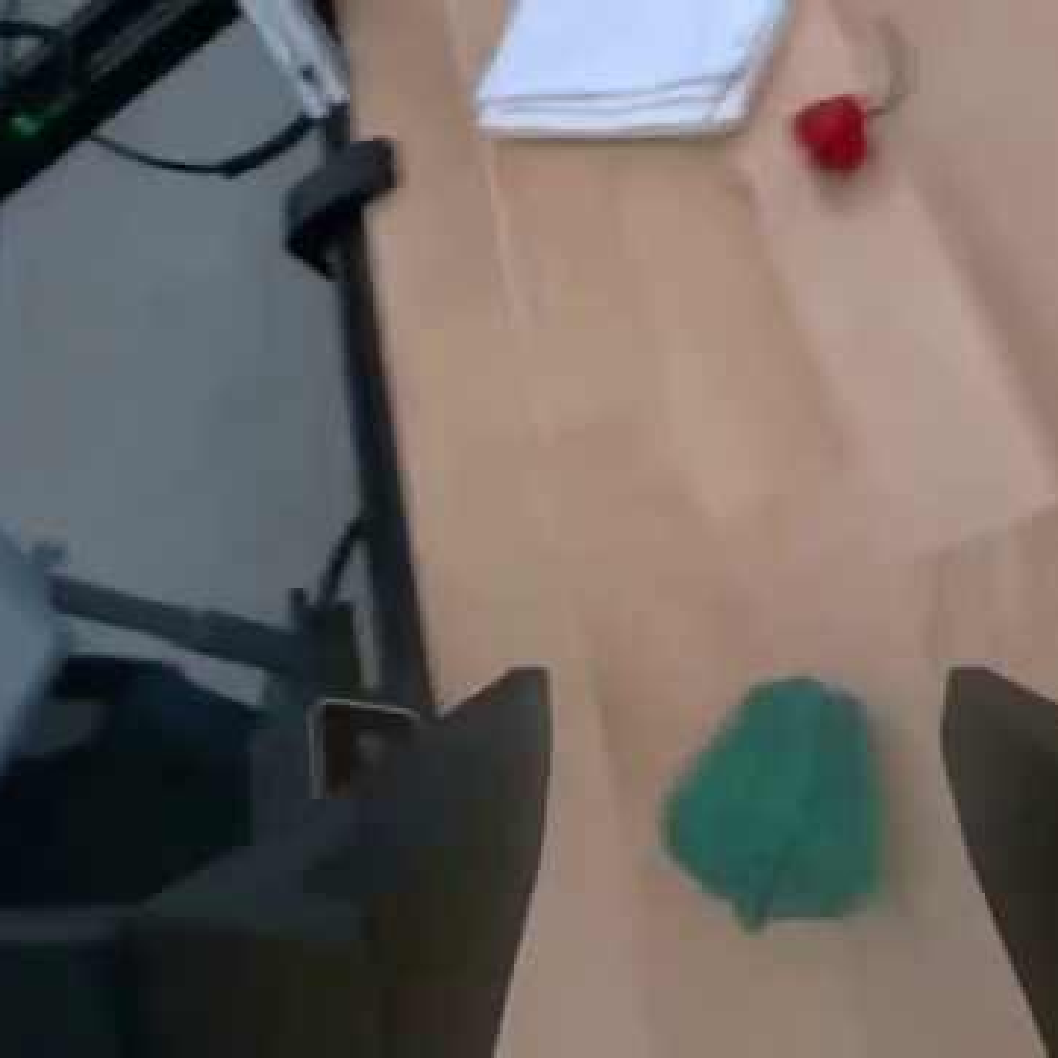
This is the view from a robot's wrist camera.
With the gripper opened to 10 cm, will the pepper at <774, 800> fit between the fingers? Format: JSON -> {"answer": true}
